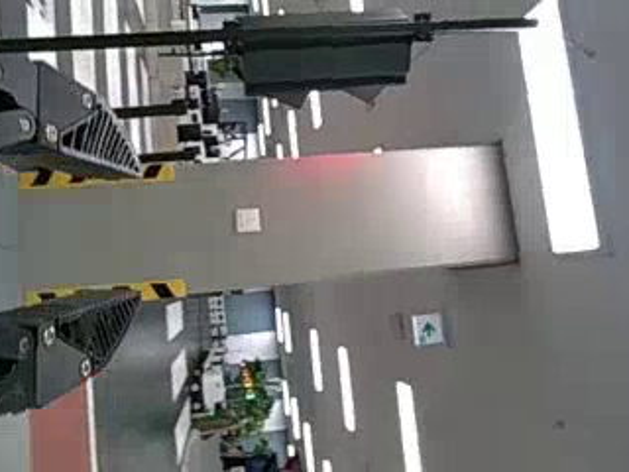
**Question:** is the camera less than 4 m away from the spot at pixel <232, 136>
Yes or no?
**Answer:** No

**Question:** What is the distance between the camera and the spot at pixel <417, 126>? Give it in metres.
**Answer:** 3.49 m

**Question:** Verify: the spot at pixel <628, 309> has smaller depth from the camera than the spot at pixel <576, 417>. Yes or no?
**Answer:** Yes

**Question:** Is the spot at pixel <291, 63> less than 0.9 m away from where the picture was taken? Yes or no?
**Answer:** No

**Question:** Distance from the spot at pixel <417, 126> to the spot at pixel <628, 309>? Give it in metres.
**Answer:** 2.05 m

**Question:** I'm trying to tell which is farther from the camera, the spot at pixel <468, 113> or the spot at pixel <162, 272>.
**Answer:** The spot at pixel <468, 113>

